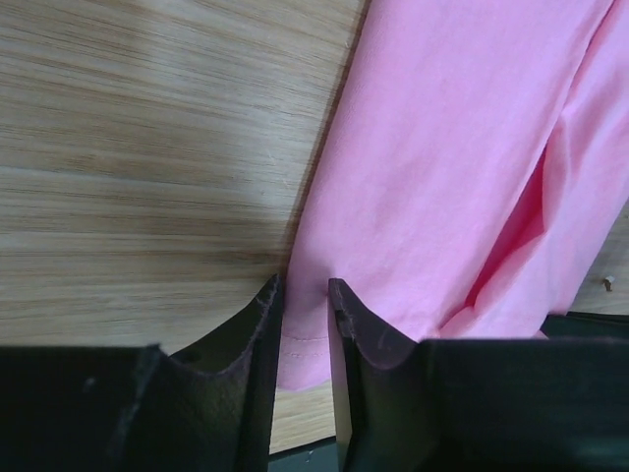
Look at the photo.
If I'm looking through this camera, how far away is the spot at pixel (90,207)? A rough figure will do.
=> 4 inches
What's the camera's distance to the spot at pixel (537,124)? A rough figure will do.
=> 7 inches
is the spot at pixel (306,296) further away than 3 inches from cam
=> yes
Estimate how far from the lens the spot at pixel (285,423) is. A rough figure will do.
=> 8 inches
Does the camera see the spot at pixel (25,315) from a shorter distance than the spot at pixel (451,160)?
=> yes
